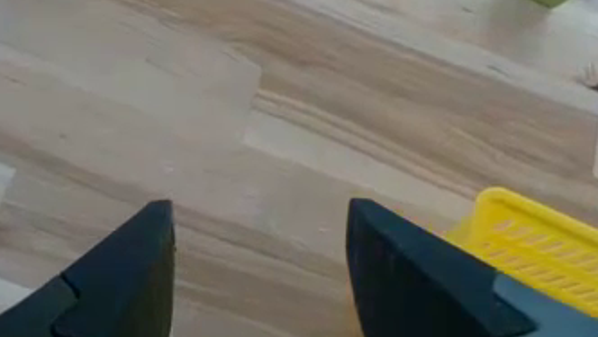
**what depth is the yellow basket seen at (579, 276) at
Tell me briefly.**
About 26.5 centimeters.

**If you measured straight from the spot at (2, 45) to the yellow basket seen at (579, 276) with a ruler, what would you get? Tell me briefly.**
Somewhere around 26.8 centimeters.

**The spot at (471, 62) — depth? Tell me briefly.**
Somewhere near 30.9 centimeters.

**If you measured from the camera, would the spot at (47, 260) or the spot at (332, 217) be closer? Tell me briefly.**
Should be the spot at (47, 260).

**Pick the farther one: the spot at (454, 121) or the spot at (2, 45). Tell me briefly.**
The spot at (454, 121), it's more distant.

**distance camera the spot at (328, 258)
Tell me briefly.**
27.1 centimeters from the camera.

